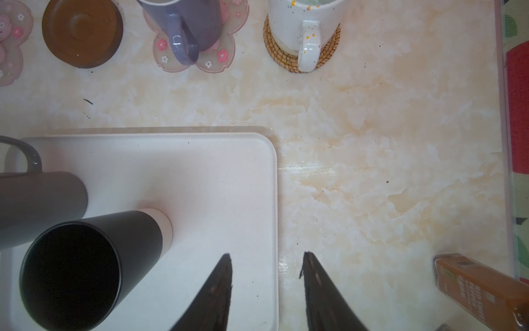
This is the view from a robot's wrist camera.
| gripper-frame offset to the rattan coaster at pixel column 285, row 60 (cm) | 2.6 to the right, then 8.9 up, then 23.0 forward |
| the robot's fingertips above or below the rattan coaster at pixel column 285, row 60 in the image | below |
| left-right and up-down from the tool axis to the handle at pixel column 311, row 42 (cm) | 4.1 to the right, then 10.3 up |
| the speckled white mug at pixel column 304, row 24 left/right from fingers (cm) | 3.6 to the right |
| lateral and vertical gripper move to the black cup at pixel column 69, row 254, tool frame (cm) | 19.5 to the left, then 7.1 down |
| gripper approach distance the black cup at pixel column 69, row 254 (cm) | 6.0 |
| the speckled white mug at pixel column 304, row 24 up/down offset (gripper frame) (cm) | 11.7 up |
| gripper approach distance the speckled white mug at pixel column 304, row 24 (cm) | 15.3 |
